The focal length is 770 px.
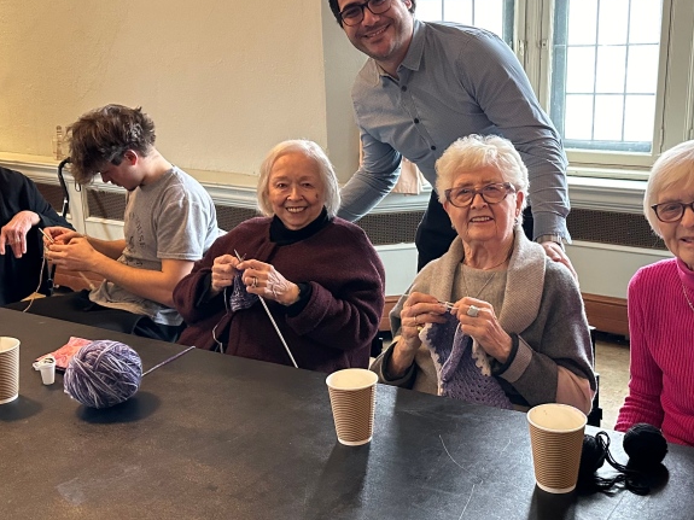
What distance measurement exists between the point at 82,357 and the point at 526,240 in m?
0.96

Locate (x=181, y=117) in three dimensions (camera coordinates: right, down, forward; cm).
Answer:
(-91, -79, 431)

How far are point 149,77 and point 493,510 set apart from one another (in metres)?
3.76

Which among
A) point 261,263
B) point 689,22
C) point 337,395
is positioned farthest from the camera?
point 689,22

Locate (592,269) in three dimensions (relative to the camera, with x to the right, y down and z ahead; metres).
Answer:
(1.24, 0.05, 3.80)

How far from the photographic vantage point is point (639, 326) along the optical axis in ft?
5.11

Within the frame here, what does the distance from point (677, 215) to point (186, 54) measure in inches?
129

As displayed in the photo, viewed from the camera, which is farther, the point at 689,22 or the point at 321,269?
the point at 689,22

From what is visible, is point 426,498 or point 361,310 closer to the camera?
point 426,498

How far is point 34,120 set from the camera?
16.3 feet

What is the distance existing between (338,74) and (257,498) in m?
2.88

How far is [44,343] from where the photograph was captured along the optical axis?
1.90 metres

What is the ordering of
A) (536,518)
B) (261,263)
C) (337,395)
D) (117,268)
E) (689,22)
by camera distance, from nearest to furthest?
(536,518)
(337,395)
(261,263)
(117,268)
(689,22)

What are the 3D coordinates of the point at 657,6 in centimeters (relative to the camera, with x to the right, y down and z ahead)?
(155, -127, 368)

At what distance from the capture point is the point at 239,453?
1.33 metres

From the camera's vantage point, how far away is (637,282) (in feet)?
5.13

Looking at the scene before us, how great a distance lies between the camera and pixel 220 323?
2.11 m

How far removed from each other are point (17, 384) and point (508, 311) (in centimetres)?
101

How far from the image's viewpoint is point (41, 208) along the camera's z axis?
3.00m

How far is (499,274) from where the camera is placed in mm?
1688

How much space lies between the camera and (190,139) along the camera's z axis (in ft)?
14.2

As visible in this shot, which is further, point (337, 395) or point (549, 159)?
point (549, 159)

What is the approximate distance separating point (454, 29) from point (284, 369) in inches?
43.0
